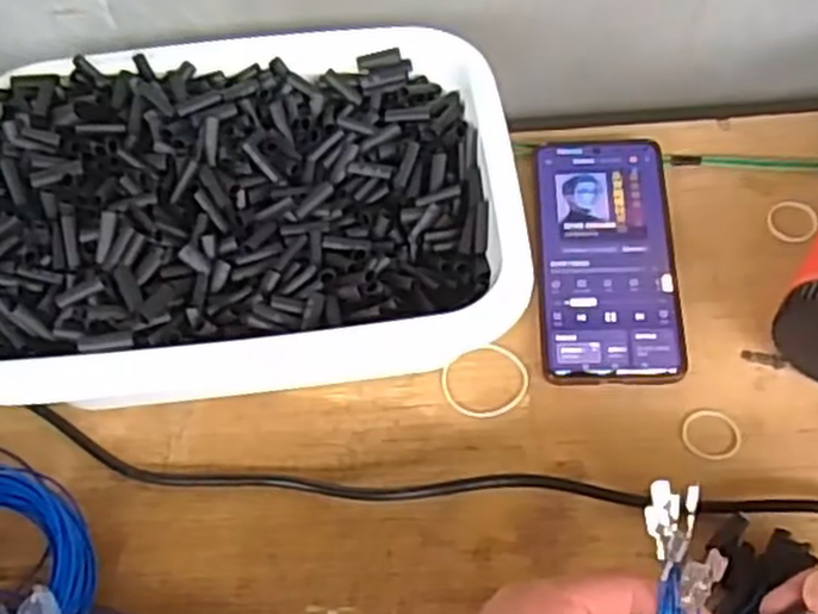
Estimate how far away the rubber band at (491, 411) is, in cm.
48.8
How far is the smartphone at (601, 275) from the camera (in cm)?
51.5
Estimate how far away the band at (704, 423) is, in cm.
46.3
